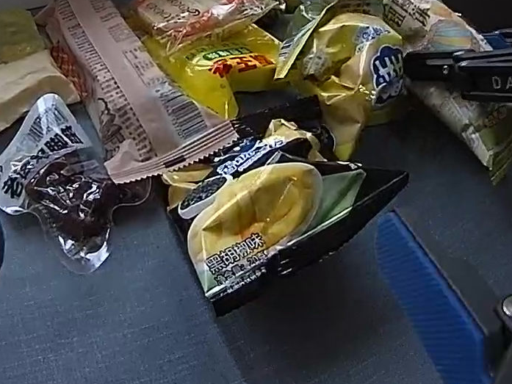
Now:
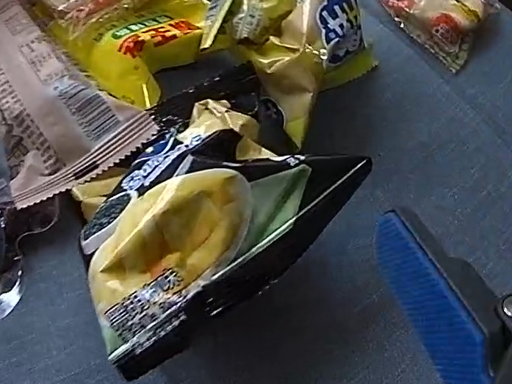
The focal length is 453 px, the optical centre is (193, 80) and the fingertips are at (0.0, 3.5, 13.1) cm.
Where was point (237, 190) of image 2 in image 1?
[313, 180]
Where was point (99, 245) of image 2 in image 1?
[199, 211]
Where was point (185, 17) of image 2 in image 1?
[262, 52]
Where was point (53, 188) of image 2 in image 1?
[146, 172]
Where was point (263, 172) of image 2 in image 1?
[332, 170]
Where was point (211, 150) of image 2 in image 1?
[293, 150]
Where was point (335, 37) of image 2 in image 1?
[383, 82]
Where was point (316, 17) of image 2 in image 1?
[371, 65]
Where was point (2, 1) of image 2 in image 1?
[106, 10]
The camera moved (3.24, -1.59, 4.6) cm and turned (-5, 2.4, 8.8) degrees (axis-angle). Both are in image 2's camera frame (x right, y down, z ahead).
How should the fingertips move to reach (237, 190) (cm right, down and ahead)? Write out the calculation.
Same point in image 1: (313, 180)
Lens distortion: small
Without the rotation = (313, 180) rotated by (5, -2.4, -8.8) degrees = (302, 121)
Shift in y = 121 - 190 = -69 px
Pixels from centre = 121 - 80 = 41 px
Depth = (focal length · move down - pixels from centre · move ahead) / shift = (453 · (-1.59) - 41 · 4.6) / (-69) = (-720.27 - 188.6) / (-69) = -908.87 / (-69) = 13.2 cm
Right of the camera = (x - centre x) · depth / focal length = (237 - 193) · 13.2 / 453 = 1.3 cm
Down from the camera = (y - centre y) · depth / focal length = (190 - 80) · 13.2 / 453 = 3.2 cm
From the fingertips = (right, down, depth) - fingertips = (1.3, 3.2, 13.2) - (0.0, 3.5, 13.1) = (1.3, -0.3, 0.1) cm
Between the fingers? yes
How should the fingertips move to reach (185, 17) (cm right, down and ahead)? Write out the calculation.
Same point in image 1: (262, 52)
Lens distortion: small
Without the rotation = (262, 52) rotated by (5, -2.4, -8.8) degrees = (235, 4)
Shift in x = 235 - 185 = 50 px
Pixels from centre = 235 - 193 = 42 px
Depth = (focal length · move right - pixels from centre · move ahead) / shift = (453 · 3.24 - 42 · 4.6) / 50 = (1467.72 - 193.2) / 50 = 1274.52 / 50 = 25.5 cm
Right of the camera = (x - centre x) · depth / focal length = (185 - 193) · 25.5 / 453 = -0.5 cm
Down from the camera = (y - centre y) · depth / focal length = (17 - 80) · 25.5 / 453 = -3.5 cm
From the fingertips = (right, down, depth) - fingertips = (-0.5, -3.5, 25.5) - (0.0, 3.5, 13.1) = (-0.5, -7.0, 12.4) cm
Between the fingers? no
